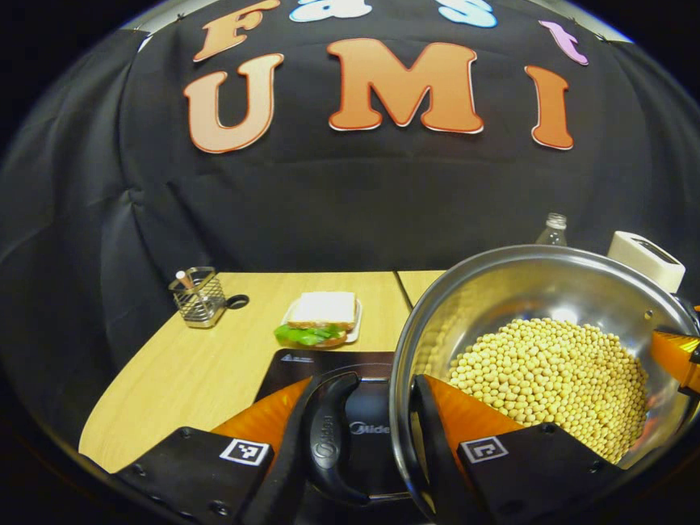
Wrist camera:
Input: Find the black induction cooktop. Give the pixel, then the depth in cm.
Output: (297, 367), 30 cm
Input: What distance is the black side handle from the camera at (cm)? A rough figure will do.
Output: 8 cm
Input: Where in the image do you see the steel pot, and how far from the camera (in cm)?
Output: (538, 285), 19 cm
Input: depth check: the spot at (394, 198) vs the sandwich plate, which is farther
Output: The spot at (394, 198)
